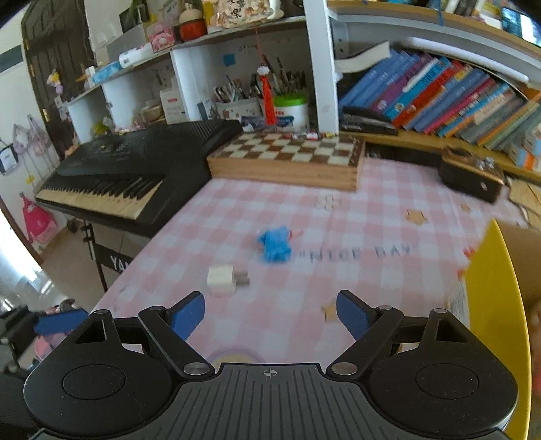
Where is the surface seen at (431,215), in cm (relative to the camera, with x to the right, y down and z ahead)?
(24.3, -2.9, 32.9)

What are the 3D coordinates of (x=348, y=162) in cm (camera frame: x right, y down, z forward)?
(12.2, -11.3, 37.8)

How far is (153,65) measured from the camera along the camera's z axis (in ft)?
2.61

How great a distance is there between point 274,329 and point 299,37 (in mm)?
762

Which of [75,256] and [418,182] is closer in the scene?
[418,182]

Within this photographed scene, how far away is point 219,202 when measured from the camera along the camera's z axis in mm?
424

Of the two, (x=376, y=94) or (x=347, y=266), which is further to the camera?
(x=376, y=94)

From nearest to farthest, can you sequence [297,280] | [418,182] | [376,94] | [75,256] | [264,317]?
[264,317] → [297,280] → [418,182] → [376,94] → [75,256]

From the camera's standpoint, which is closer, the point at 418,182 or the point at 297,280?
the point at 297,280

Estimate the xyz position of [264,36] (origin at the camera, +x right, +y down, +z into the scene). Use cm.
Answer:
(-2.5, -62.3, 62.0)

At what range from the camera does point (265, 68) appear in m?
0.46

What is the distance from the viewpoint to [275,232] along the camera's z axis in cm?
30.9

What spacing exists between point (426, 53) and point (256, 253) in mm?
534

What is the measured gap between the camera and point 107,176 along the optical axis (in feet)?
1.91

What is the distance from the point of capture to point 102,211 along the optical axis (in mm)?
465

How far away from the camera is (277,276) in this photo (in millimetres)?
290

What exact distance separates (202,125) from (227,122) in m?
0.07

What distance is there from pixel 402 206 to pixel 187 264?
1.076 ft

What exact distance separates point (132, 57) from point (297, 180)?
715 millimetres

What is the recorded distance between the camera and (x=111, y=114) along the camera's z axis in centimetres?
75.1

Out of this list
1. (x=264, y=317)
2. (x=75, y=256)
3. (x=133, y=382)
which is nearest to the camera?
(x=133, y=382)

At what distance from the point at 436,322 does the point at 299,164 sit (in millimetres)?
362

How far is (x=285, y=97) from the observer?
0.57m
